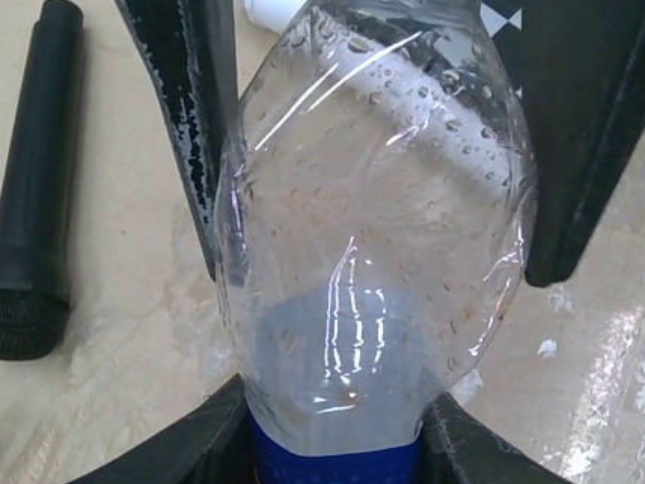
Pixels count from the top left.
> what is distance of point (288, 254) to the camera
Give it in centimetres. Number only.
9
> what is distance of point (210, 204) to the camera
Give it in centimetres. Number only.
10
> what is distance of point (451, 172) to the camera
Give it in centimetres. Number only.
9
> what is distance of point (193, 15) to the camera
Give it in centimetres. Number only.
8
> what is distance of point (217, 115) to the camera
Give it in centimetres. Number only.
9
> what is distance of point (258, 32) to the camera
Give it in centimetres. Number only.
40
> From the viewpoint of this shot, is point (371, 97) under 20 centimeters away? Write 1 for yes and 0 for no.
1
